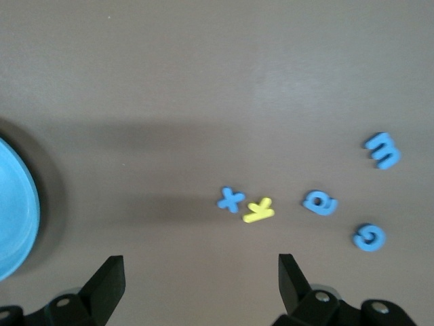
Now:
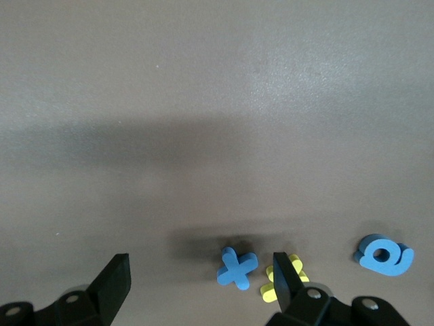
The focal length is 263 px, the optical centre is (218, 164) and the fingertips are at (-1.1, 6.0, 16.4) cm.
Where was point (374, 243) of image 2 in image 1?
[314, 194]
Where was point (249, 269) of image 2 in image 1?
[239, 200]
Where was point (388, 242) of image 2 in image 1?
[322, 194]
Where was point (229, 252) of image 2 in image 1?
[227, 188]
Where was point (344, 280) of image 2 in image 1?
[293, 215]
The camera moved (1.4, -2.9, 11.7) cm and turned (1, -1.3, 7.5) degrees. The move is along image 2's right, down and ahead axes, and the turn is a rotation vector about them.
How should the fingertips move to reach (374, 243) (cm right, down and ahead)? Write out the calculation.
In image 1: (314, 194)
Lens distortion: small
With the camera's turn undone = (314, 194) rotated by (-1, 1.3, -7.5) degrees = (324, 186)
Disparity in y = 186 - 243 = -57 px
Pixels from centre = 186 - 164 = 22 px
Depth = (focal length * move down - pixels from centre * move ahead) / disparity = (263 * (-2.9) - 22 * 11.7) / (-57) = (-762.7 - 257.4) / (-57) = -1020.1 / (-57) = 17.9 cm
Right of the camera ≈ 10.8 cm
Down from the camera ≈ 5.5 cm
From the fingertips = (right, down, depth) - fingertips = (10.8, 5.5, 17.9) - (-1.1, 6.0, 16.4) = (11.9, -0.5, 1.5) cm
Is that point where the fingertips would close? no
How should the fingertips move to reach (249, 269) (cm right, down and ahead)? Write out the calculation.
In image 1: (239, 200)
Lens distortion: small
With the camera's turn undone = (239, 200) rotated by (-1, 1.3, -7.5) degrees = (250, 201)
Disparity in y = 201 - 269 = -68 px
Pixels from centre = 201 - 164 = 37 px
Depth = (focal length * move down - pixels from centre * move ahead) / disparity = (263 * (-2.9) - 37 * 11.7) / (-68) = (-762.7 - 432.9) / (-68) = -1195.6 / (-68) = 17.6 cm
Right of the camera = (x - centre x) * depth / focal length = (249 - 218) * 17.6 / 263 = 2.1 cm
Down from the camera = (y - centre y) * depth / focal length = (269 - 164) * 17.6 / 263 = 7.0 cm
From the fingertips = (right, down, depth) - fingertips = (2.1, 7.0, 17.6) - (-1.1, 6.0, 16.4) = (3.2, 1.0, 1.2) cm
Is that point where the fingertips would close? maybe
